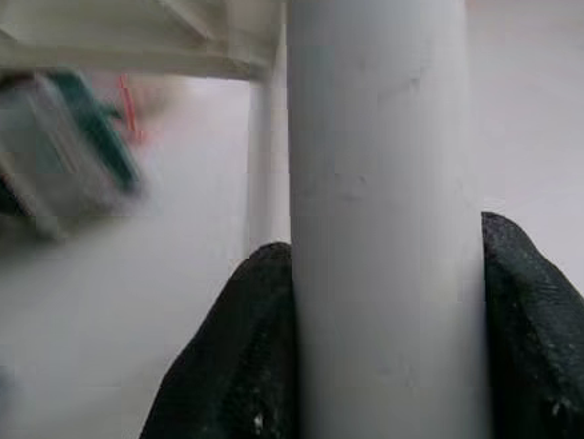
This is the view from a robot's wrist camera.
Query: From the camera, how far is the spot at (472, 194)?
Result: It's 7.6 cm away.
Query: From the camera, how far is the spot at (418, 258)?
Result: It's 6.9 cm away.
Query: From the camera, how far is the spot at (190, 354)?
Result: It's 7.0 cm away.
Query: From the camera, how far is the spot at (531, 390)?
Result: It's 6.0 cm away.
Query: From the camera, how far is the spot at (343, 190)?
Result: It's 7.2 cm away.
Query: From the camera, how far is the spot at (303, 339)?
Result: It's 7.4 cm away.
